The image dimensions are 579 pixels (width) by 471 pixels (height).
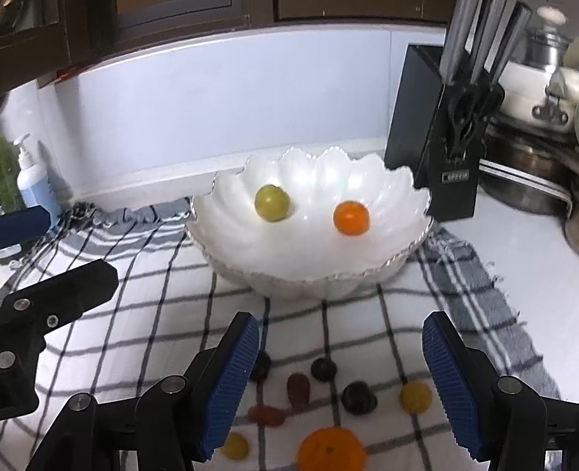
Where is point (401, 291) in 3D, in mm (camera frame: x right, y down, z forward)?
(118, 60, 345)

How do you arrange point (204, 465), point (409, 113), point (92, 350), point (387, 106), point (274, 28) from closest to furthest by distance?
point (204, 465)
point (92, 350)
point (409, 113)
point (274, 28)
point (387, 106)

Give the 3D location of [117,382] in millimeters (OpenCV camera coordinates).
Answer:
(-172, 141, 281)

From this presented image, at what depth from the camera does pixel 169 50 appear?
431 mm

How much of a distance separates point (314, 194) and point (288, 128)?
0.13 meters

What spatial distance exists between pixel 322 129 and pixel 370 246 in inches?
9.36

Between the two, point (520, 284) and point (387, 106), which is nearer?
point (520, 284)

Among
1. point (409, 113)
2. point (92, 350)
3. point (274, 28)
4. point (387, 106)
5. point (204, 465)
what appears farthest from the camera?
point (387, 106)

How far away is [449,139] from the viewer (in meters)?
0.37

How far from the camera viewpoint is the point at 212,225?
413 millimetres

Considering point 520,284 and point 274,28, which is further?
point 274,28

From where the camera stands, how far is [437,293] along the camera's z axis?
0.33m

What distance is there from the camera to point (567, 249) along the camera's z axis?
1.163ft

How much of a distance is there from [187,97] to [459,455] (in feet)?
1.80

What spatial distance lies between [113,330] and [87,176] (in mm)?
318

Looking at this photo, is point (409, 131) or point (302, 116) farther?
point (302, 116)

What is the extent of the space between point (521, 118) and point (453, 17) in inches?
8.48

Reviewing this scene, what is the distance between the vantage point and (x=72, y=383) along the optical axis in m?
0.28

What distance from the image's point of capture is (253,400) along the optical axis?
0.864 ft

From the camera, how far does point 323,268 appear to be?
0.38m

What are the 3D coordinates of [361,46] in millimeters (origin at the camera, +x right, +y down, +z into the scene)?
(102, -292, 460)

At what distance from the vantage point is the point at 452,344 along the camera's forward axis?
0.09 metres
